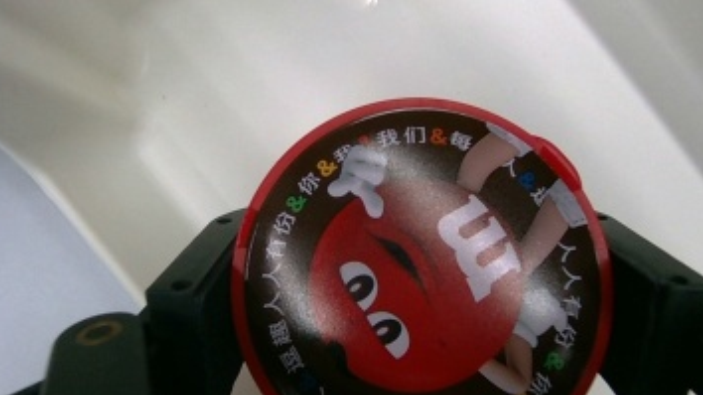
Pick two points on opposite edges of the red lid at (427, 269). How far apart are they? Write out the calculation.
True size ≈ 6.5 cm
Edge pixels: (233, 269), (608, 269)
Size in the image = 608 − 233 = 375 px
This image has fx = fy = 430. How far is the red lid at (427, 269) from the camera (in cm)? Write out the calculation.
Depth = focal length × true size / size in the image = 430 × 6.5 / 375 = 7.5 cm
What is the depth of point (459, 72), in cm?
16.0
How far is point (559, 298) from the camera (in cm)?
7.3
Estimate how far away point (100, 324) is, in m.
0.066
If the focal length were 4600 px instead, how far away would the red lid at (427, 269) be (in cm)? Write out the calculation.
Depth = focal length × true size / size in the image = 4600 × 6.5 / 375 = 79.7 cm
